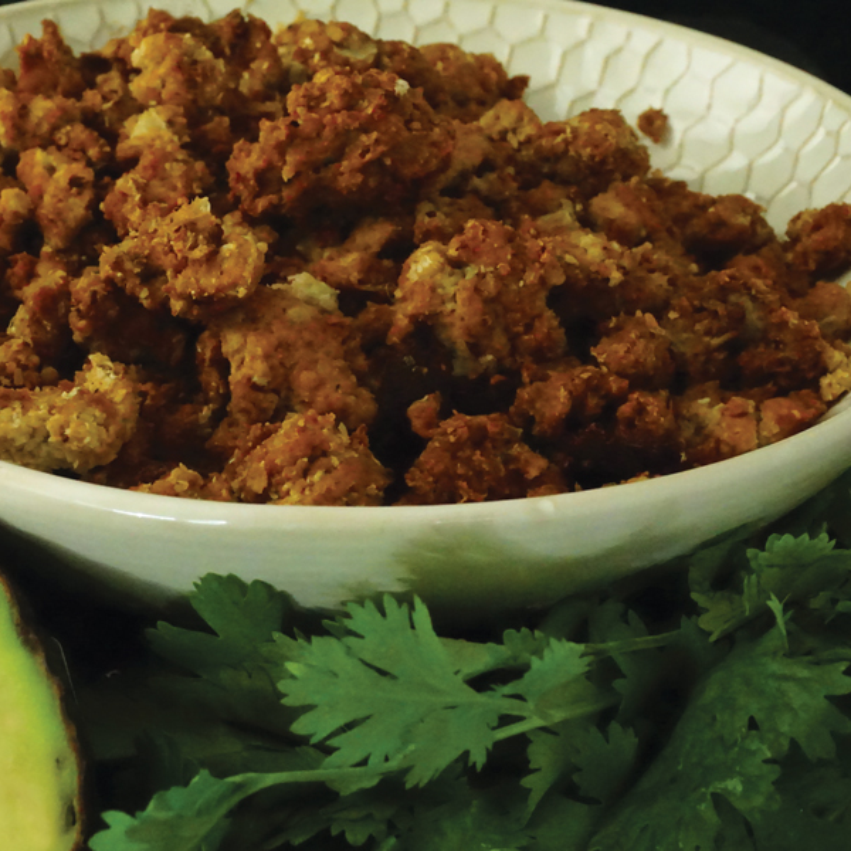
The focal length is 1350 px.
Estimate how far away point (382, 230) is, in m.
0.269
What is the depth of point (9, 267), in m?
0.281
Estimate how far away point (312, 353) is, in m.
0.247
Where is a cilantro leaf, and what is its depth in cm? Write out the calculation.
Pixel: (389, 694)
Edges: (295, 660), (494, 736)
Size in pixels = √((494 - 295)² + (736 - 660)²) = 213 px
Physical size ≈ 3.4 cm
Depth = focal length · physical size / size in pixels = 1350 · 3.4 / 213 = 21.5 cm
